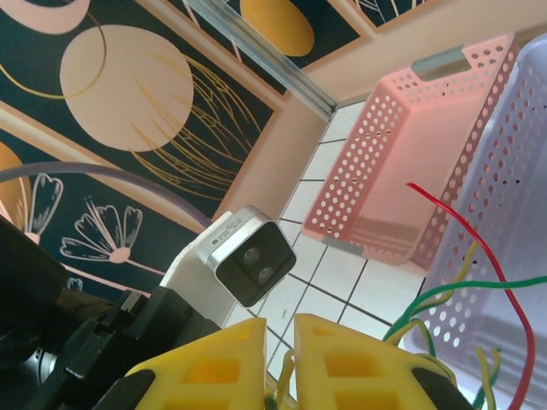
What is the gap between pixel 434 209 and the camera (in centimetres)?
33.4

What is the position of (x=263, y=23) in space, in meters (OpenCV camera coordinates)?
(-0.021, -0.398, 0.722)

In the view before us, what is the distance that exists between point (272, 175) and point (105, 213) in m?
0.382

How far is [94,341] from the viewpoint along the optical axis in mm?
129

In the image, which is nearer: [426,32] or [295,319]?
[295,319]

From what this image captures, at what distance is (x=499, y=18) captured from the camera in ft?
1.508

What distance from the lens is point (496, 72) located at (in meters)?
0.354

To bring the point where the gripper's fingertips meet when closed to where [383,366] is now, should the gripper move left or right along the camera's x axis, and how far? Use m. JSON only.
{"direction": "right", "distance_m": 0.019}

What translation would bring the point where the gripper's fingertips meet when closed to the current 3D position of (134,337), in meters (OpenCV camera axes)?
(-0.058, 0.018, 0.042)

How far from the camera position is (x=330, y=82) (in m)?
0.791

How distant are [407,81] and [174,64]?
1.563 feet

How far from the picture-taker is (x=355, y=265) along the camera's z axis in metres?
0.499

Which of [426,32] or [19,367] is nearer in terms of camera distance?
[19,367]

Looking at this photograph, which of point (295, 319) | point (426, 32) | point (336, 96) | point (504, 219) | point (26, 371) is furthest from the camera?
point (336, 96)

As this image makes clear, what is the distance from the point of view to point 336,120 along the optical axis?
78.3 cm

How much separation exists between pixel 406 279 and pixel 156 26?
679mm

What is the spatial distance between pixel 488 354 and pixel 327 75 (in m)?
0.646

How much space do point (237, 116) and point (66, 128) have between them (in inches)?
13.81

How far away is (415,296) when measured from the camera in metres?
0.392

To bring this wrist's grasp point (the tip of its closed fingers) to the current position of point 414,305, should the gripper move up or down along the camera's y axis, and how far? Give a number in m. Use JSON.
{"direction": "down", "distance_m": 0.051}

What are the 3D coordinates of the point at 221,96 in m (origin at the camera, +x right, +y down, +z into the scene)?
(-0.117, -0.256, 0.768)

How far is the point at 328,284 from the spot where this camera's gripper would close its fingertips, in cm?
44.6

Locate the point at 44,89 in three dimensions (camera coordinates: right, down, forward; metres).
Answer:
(-0.426, -0.222, 0.621)

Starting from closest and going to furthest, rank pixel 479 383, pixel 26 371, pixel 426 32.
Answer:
pixel 26 371
pixel 479 383
pixel 426 32

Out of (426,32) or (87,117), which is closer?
(426,32)

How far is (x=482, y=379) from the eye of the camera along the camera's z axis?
29.5cm

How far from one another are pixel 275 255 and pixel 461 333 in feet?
0.774
